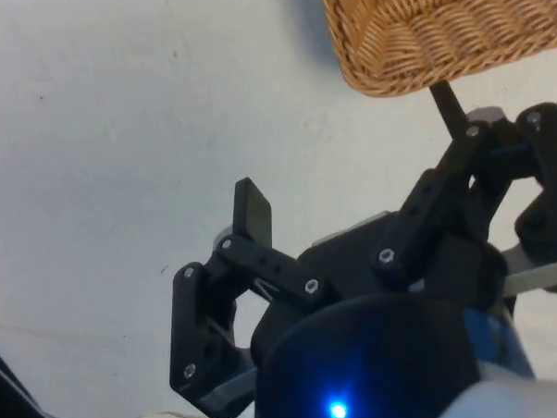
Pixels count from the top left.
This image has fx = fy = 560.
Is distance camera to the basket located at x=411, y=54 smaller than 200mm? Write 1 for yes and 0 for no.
0
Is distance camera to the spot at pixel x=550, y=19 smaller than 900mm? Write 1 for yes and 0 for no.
1
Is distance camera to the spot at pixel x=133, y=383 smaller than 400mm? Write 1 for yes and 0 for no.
0
